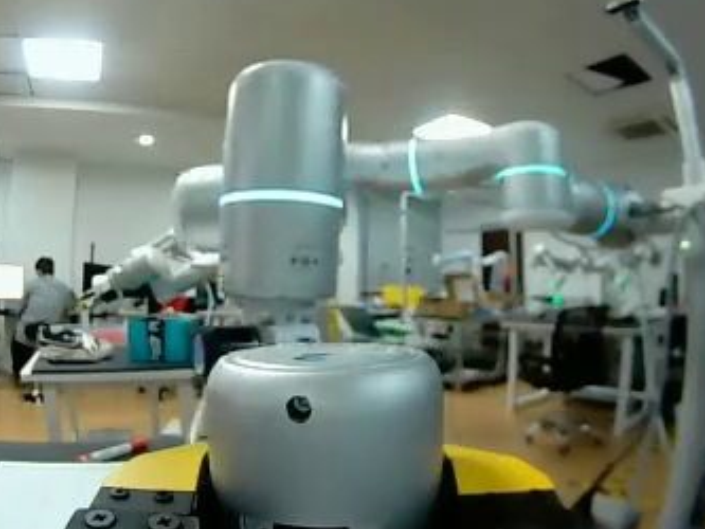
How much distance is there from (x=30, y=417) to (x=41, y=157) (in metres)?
2.823

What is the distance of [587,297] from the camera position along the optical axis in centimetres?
347.1

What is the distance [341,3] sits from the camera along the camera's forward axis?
89.91 inches

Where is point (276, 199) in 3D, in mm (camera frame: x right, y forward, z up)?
(-55, 317, 46)

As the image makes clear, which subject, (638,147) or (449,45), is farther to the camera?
(638,147)

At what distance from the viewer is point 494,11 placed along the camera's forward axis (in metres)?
2.287

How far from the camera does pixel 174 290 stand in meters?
1.652

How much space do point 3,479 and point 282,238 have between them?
0.537 meters

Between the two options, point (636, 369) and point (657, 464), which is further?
point (636, 369)

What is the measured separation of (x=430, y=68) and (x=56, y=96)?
10.308 ft

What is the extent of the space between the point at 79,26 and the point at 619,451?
425.1 centimetres

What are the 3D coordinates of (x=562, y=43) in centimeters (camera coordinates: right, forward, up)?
(143.0, 253.2, 148.4)

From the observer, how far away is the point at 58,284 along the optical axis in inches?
125.55

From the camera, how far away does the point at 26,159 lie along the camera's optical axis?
3804 mm

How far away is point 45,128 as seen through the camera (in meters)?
3.444

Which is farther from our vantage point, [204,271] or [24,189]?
[24,189]

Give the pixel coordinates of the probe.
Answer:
(316, 477)

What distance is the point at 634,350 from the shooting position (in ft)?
8.360
